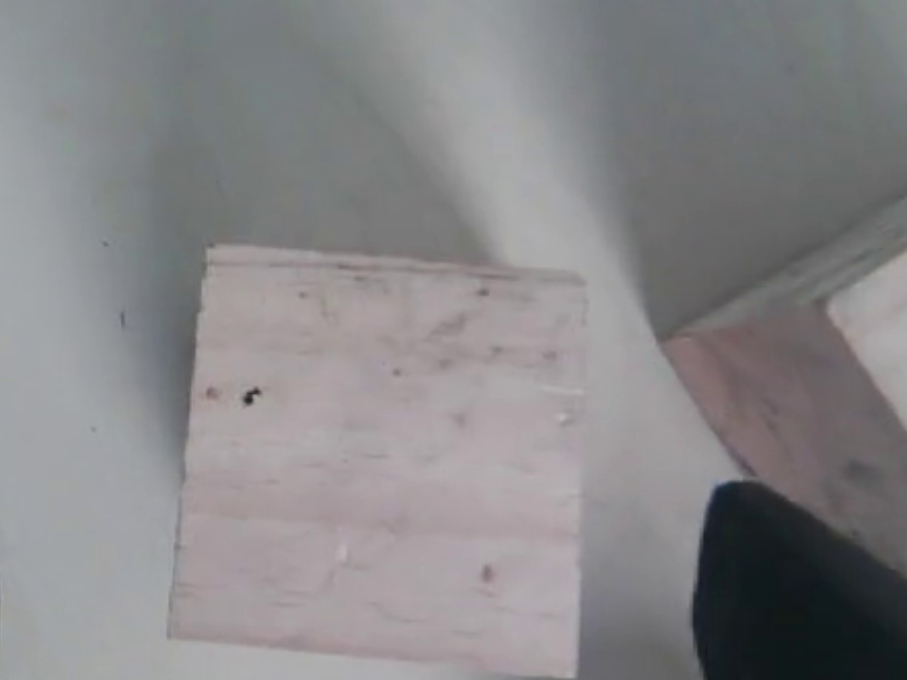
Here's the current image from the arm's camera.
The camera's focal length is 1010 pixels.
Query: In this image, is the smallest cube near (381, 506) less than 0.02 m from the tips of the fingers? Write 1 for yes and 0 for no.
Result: 0
